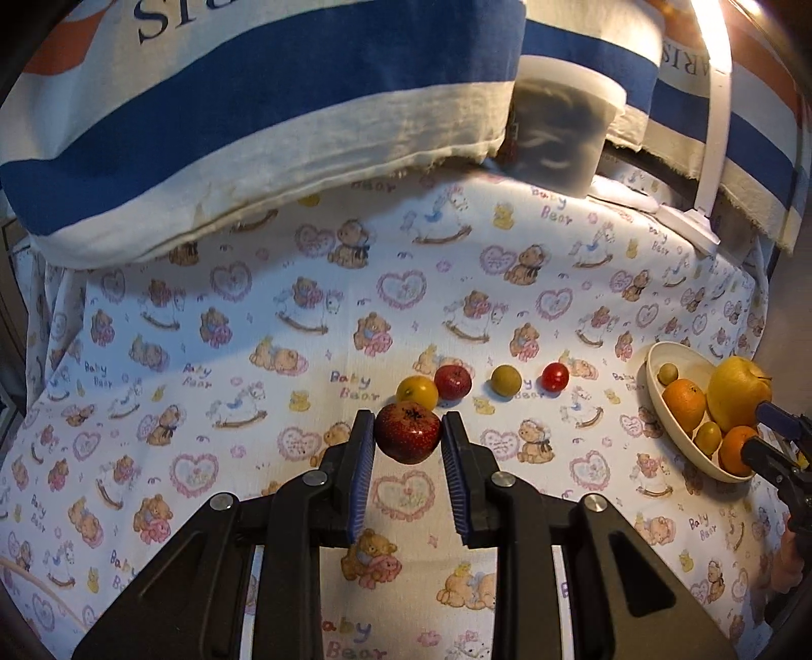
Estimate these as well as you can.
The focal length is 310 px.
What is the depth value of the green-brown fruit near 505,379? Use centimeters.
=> 22.1 cm
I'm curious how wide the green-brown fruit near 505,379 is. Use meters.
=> 0.024 m
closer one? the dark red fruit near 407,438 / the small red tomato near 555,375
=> the dark red fruit
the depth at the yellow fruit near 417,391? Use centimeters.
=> 19.5 cm
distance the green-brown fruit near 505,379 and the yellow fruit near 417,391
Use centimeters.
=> 7.1 cm
